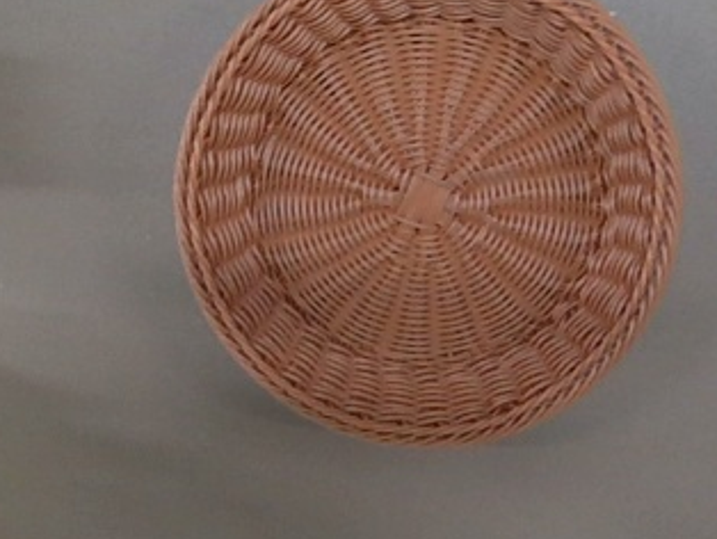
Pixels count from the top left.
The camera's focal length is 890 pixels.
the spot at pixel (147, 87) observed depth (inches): 22.5
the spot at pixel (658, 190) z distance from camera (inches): 19.5
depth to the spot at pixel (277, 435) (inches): 23.9
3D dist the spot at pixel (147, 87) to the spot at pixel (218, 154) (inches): 3.1
